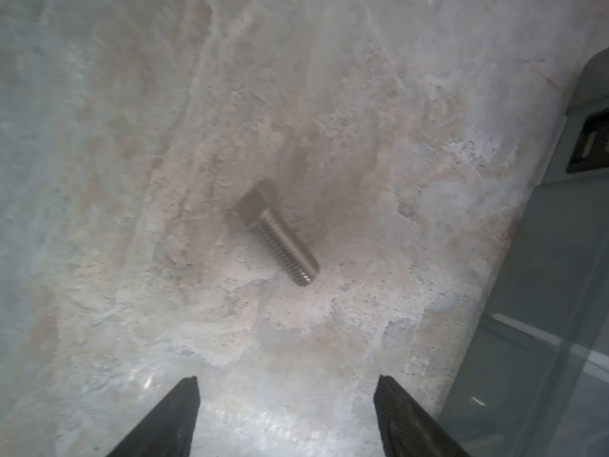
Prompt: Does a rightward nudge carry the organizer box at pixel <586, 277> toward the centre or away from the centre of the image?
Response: Away from the centre.

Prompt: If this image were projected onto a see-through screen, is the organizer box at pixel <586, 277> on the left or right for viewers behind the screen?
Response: Left.

